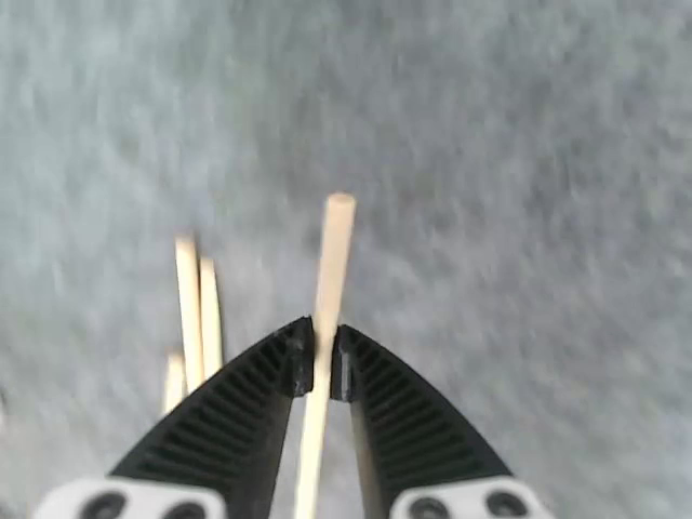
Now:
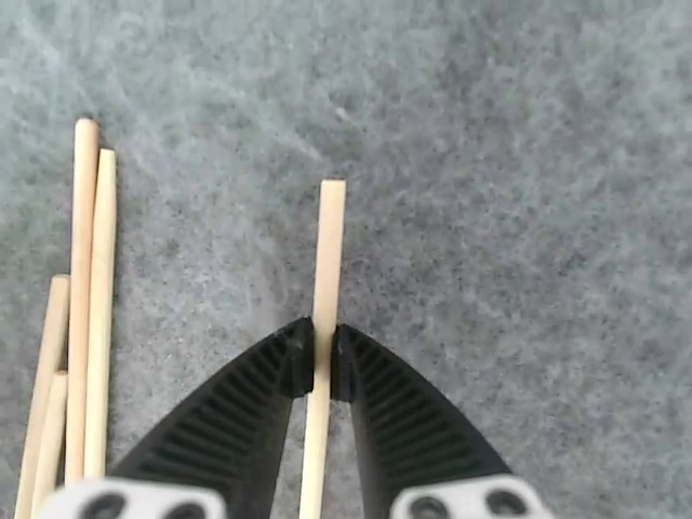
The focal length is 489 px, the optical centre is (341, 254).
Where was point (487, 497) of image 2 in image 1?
on the gripper
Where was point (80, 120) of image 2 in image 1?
[179, 238]
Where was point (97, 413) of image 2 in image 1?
hidden
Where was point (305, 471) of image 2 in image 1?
hidden
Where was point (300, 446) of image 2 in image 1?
hidden
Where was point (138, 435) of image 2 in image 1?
hidden
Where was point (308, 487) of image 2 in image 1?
hidden
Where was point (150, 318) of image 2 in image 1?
hidden
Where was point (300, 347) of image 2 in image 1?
on the gripper
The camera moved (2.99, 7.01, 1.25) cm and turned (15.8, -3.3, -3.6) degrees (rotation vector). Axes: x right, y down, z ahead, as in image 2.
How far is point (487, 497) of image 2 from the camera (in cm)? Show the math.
Same point in image 1: it moves with the camera, so can't triangulate
Estimated depth ~ 7.4 cm
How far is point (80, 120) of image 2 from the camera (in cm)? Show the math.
Same point in image 1: (179, 238)
Lens distortion: small
Corrected for the turn = (179, 238) rotated by (-15.8, 3.3, 3.6) degrees = (203, 365)
Shift in y = 365 - 120 = 245 px
Pixels from centre = 365 - 254 = 111 px
Depth = (focal length * move down - pixels from centre * move ahead) / shift = (489 * 7.01 - 111 * 1.25) / 245 = (3427.89 - 138.75) / 245 = 3289.14 / 245 = 13.4 cm
